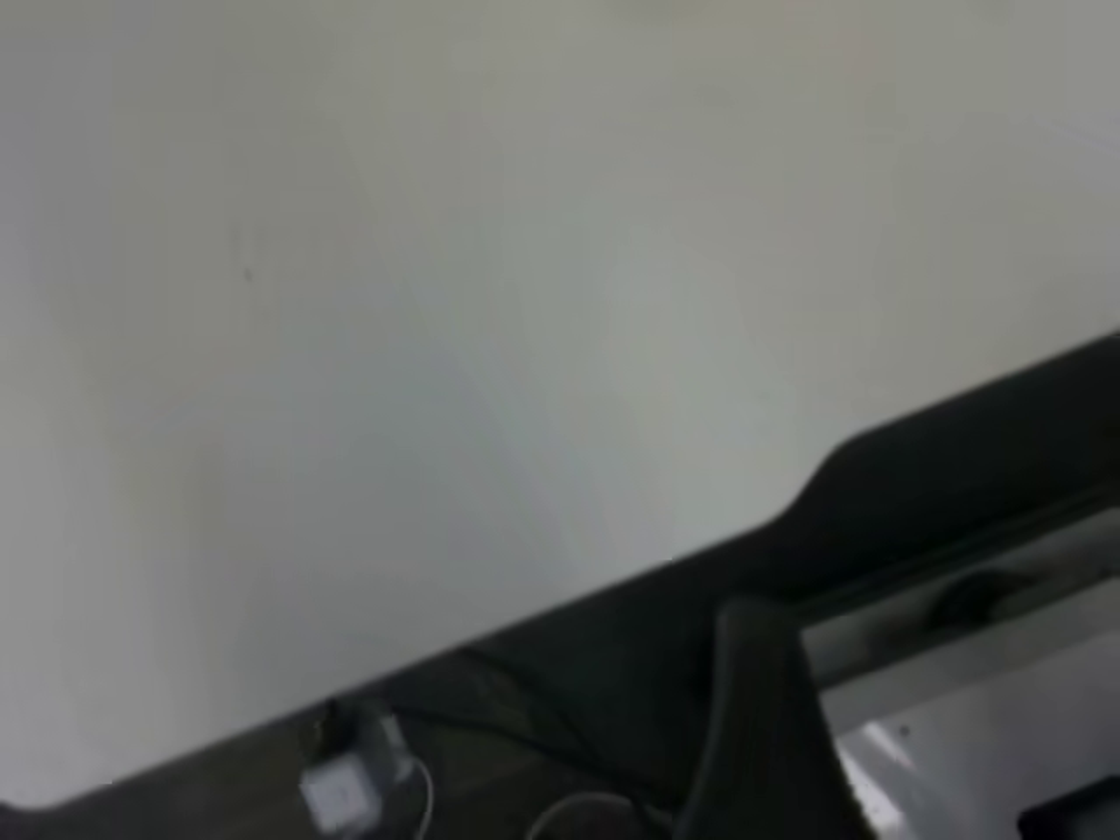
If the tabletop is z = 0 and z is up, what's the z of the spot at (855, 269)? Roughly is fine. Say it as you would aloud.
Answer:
Zero centimetres
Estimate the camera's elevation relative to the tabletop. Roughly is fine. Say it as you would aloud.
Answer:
Fifty-three centimetres
